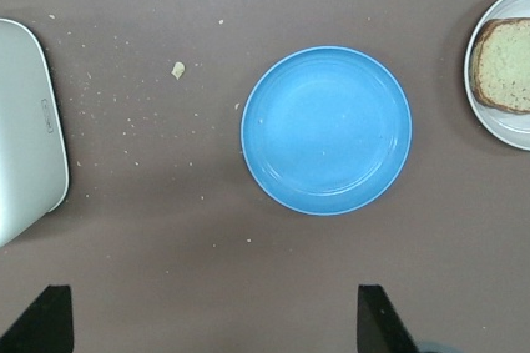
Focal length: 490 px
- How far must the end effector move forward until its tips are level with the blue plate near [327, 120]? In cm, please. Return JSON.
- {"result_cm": 41.8}
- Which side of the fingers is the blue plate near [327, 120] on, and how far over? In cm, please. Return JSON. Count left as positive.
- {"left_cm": -10.5}
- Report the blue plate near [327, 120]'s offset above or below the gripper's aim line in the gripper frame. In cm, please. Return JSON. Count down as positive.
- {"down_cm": -1.7}
